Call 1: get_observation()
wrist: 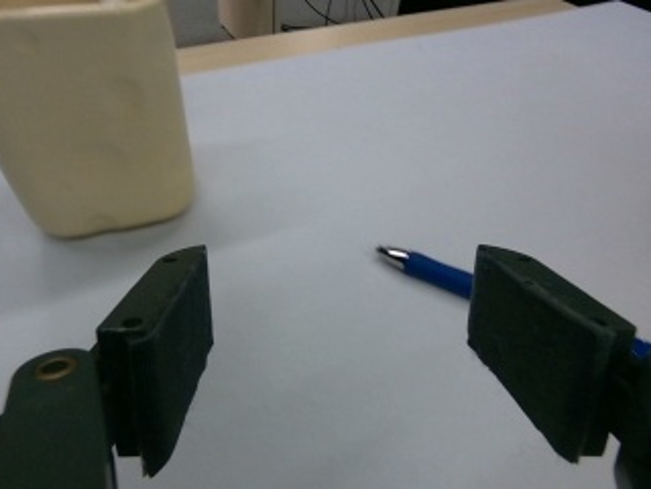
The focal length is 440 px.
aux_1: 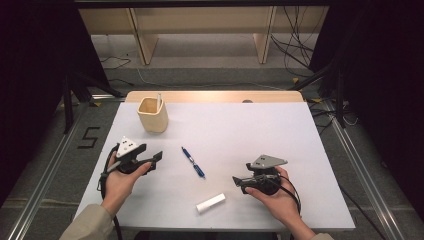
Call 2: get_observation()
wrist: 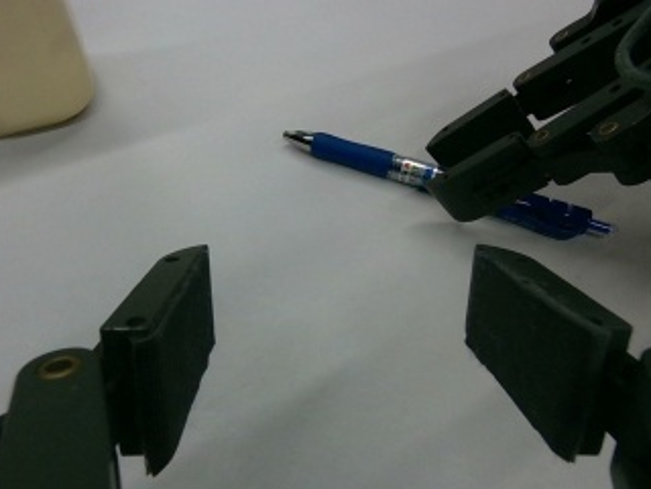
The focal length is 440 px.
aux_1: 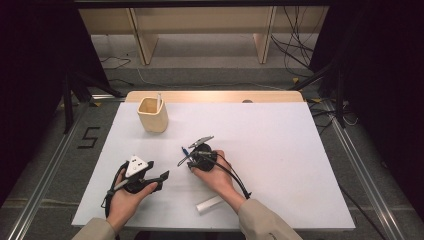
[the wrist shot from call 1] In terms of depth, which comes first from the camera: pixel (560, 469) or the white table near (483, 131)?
pixel (560, 469)
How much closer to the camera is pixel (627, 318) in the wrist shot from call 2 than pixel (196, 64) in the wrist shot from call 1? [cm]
23.6
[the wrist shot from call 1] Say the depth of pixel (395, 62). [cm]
39.8
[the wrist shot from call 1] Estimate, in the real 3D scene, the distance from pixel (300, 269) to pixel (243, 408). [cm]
7.7
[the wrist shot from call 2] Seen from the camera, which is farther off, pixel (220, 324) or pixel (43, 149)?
pixel (43, 149)
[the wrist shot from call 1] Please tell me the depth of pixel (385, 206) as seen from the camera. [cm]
26.7
